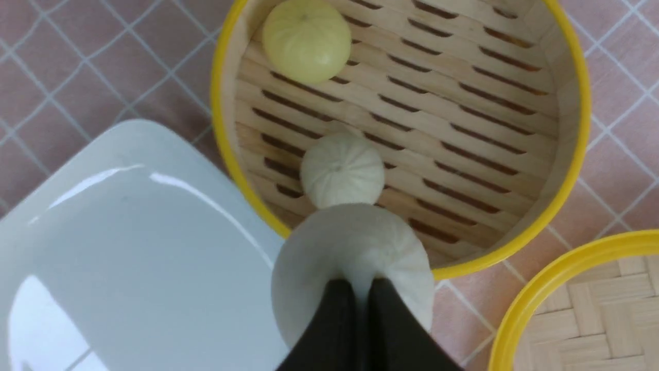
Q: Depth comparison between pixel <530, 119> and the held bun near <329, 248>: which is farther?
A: pixel <530, 119>
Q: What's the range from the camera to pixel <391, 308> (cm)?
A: about 9.8 cm
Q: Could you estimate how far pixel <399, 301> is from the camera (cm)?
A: about 10.2 cm
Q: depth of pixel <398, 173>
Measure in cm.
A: about 30.8 cm
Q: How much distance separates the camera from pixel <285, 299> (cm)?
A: about 12.3 cm
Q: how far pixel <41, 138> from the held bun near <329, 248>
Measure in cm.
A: about 32.4 cm
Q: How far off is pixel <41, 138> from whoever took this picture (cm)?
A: about 35.1 cm
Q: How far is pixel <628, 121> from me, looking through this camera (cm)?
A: about 33.4 cm
